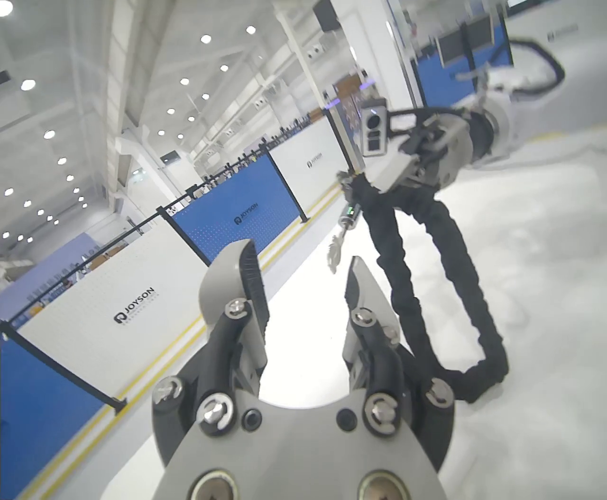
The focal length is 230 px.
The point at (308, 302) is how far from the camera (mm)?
Approx. 487 millimetres

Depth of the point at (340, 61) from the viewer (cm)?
Approx. 370.5 centimetres

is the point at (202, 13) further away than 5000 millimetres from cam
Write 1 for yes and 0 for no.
0

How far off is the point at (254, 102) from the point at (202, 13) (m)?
Approx. 1.960 metres

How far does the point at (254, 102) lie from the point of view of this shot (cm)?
Approx. 487.0 centimetres

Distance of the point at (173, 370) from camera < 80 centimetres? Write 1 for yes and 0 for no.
0

